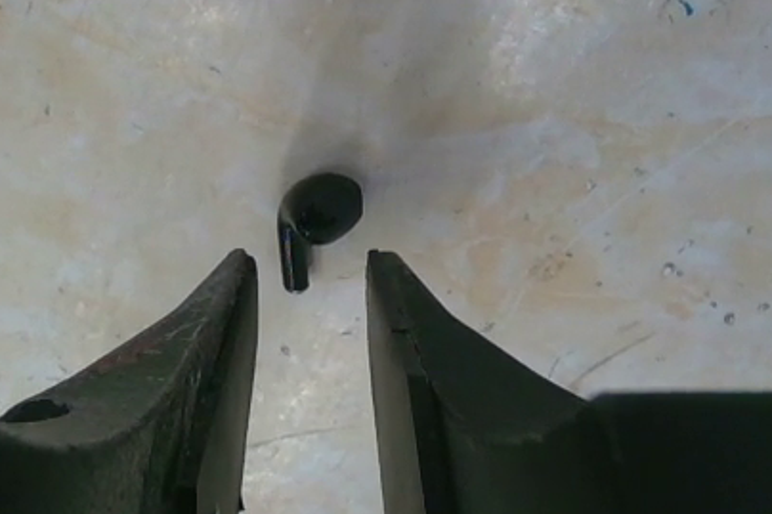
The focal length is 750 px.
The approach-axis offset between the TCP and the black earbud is 1.5 cm.
